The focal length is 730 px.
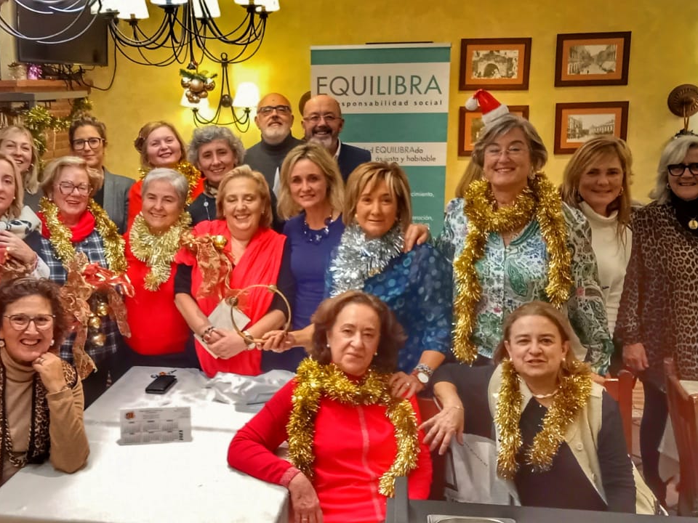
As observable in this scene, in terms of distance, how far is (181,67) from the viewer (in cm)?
239

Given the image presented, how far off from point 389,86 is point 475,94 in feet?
0.92

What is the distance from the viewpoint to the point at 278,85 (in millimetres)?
2434

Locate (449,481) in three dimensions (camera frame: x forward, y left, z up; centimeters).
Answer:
(213, -28, -63)

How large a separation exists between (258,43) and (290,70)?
0.46ft

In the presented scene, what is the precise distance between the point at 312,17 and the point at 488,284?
1.05 meters

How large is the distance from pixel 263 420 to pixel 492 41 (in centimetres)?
137

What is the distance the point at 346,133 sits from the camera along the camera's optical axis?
2.34m

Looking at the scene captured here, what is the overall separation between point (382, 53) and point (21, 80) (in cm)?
111

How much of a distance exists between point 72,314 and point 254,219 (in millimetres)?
620

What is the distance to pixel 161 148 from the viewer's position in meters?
2.42

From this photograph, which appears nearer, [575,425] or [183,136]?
[575,425]

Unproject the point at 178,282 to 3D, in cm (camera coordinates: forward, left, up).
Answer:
(234, 56, -7)

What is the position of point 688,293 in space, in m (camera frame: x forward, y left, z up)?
(2.29, -1.00, -0.09)

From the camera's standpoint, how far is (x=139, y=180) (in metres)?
2.42

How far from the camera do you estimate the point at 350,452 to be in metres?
2.00

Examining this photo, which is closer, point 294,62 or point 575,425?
point 575,425

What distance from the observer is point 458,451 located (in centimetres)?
213

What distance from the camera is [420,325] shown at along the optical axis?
214 cm

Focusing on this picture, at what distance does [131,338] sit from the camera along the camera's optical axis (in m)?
2.40
